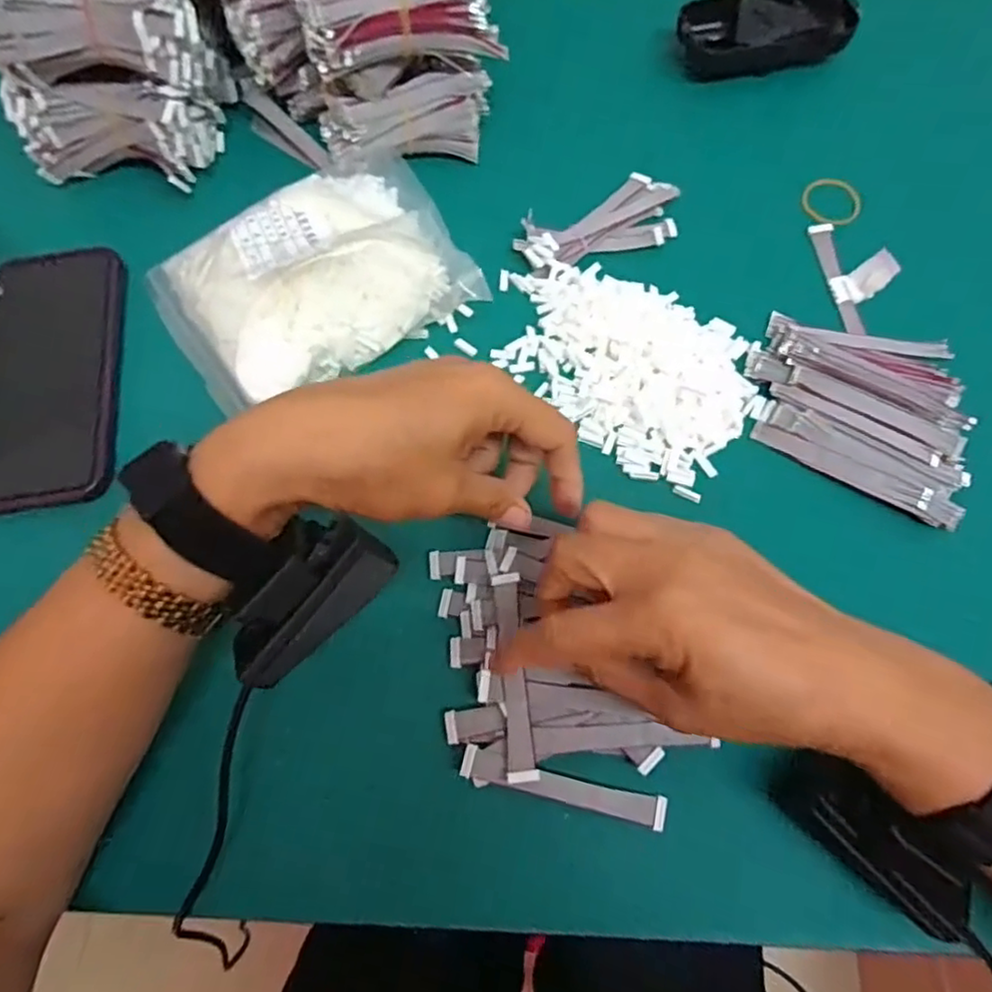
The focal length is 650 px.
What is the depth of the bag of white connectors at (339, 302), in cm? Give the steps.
Edge pixels: (181, 352), (440, 215)
Actual span: about 16.0 cm
Span in pixels = sqrt((440 - 181)^2 + (352 - 215)^2) = 293 px
Distance from the camera = focal length * actual span / span in pixels = 650 * 16.0 / 293 = 35.5 cm
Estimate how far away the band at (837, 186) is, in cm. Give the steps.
Edge pixels: (800, 202), (862, 202)
Actual span: about 3.8 cm
Span in pixels = 862 - 800 = 62 px
Distance from the camera = focal length * actual span / span in pixels = 650 * 3.8 / 62 = 39.8 cm
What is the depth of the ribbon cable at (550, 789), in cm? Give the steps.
Edge pixels: (461, 760), (666, 811)
Actual span: about 9.1 cm
Span in pixels = sqrt((666 - 461)^2 + (811 - 760)^2) = 211 px
Distance from the camera = focal length * actual span / span in pixels = 650 * 9.1 / 211 = 28.0 cm
